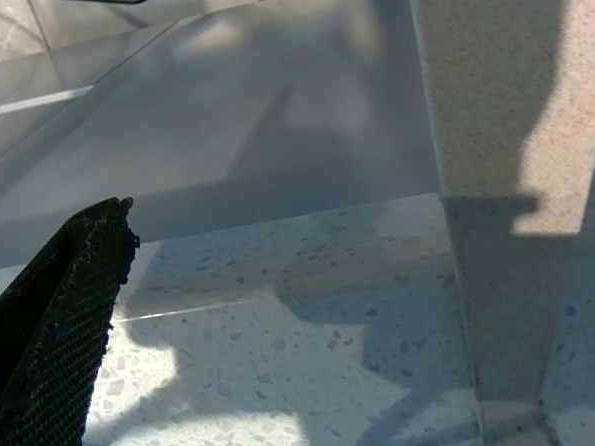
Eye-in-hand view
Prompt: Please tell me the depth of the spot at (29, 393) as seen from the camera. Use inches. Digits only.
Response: 3.1

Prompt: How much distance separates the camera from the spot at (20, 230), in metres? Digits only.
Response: 0.293

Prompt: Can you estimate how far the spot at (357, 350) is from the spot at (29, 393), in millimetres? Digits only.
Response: 95

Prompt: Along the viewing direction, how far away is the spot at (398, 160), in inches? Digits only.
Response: 10.6

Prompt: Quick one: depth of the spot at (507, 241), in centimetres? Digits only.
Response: 14.0

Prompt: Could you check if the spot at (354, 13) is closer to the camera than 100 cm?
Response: Yes.

